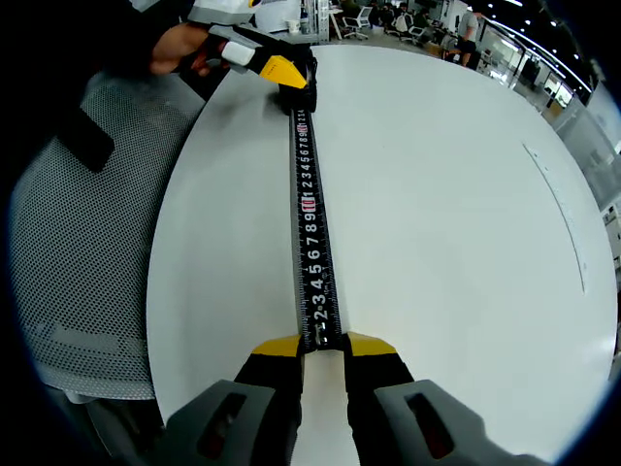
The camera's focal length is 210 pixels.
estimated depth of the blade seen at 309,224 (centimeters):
14.4
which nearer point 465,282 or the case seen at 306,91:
point 465,282
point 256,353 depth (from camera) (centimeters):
8.0
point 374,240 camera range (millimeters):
152
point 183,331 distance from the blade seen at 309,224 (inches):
5.3
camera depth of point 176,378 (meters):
0.110
